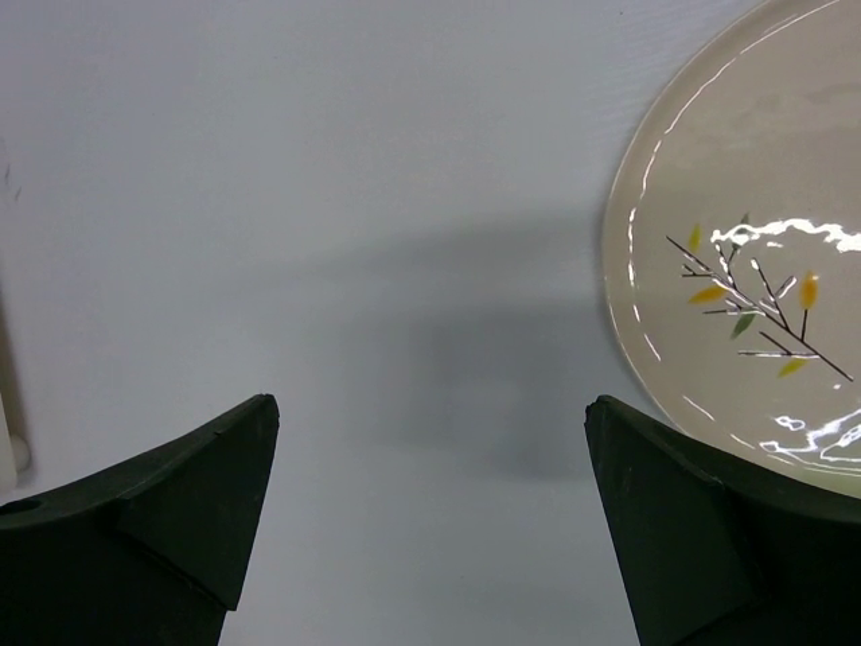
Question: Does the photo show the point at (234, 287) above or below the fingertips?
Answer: In the photo, the point at (234, 287) is above the fingertips.

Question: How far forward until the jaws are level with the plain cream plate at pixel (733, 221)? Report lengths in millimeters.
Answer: Looks like 95 mm.

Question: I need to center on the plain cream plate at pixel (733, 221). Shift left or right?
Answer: Pretty sure it's right.

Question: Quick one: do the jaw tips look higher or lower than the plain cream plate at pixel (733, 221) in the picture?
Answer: The jaw tips are lower in the picture.

